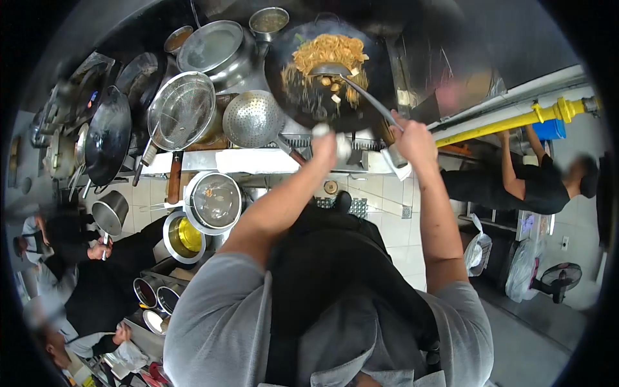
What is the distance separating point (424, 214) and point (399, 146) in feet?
0.521

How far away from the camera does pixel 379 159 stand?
699 millimetres

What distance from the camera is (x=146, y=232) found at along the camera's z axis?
0.926 m

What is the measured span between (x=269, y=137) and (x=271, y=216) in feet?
1.356

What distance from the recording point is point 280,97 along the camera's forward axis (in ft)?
1.808

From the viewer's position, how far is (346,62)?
1.848 ft

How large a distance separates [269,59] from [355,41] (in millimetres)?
294

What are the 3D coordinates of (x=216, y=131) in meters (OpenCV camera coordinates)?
(-0.337, -0.253, 0.629)

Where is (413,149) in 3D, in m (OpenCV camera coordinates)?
(0.206, -0.103, 0.346)

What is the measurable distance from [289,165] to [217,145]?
310 millimetres

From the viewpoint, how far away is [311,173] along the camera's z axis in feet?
1.542

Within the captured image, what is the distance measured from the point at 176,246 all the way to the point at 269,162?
64.2 cm

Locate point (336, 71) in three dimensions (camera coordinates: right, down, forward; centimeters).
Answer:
(8.2, -39.3, 50.4)

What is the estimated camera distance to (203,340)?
139mm

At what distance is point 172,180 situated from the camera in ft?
1.570

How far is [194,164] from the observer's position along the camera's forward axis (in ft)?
2.178

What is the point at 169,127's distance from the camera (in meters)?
0.523
